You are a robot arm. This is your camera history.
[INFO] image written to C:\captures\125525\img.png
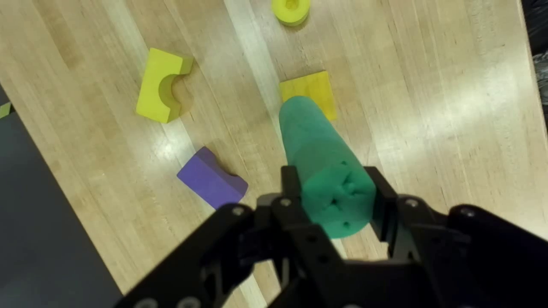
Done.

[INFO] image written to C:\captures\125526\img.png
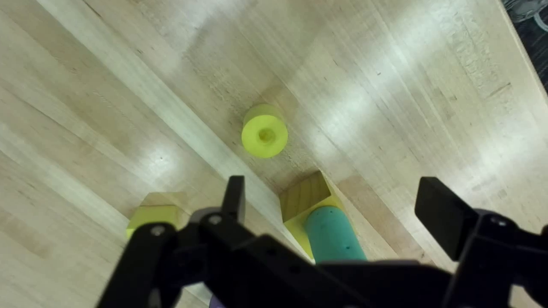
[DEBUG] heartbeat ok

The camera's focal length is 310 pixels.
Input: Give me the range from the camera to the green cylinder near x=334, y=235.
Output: 23.8 centimeters
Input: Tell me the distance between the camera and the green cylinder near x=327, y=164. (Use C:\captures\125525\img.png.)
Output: 14.1 centimeters
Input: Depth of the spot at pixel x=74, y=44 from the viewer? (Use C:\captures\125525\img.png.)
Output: 37.5 centimeters
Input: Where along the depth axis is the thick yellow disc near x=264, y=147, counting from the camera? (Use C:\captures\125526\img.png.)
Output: 25.8 centimeters
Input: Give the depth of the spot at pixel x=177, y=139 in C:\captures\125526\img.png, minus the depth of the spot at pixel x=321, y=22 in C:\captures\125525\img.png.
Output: -5.3 centimeters
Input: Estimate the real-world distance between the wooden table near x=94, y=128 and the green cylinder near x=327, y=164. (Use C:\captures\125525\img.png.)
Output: 36.8 centimeters
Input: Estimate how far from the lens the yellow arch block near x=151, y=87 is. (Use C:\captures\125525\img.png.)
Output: 34.2 centimeters
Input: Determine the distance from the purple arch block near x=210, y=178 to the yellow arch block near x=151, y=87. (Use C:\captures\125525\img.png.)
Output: 11.9 centimeters
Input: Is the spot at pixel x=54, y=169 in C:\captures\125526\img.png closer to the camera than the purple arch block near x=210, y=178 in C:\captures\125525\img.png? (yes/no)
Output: yes
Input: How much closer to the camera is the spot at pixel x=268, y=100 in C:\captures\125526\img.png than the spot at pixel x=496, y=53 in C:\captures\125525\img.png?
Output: 5.4 centimeters
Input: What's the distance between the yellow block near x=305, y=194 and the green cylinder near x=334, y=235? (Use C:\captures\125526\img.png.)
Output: 6.0 centimeters
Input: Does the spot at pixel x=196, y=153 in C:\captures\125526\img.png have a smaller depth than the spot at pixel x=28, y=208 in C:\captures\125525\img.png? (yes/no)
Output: yes
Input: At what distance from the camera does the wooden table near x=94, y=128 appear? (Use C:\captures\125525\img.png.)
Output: 40.3 centimeters
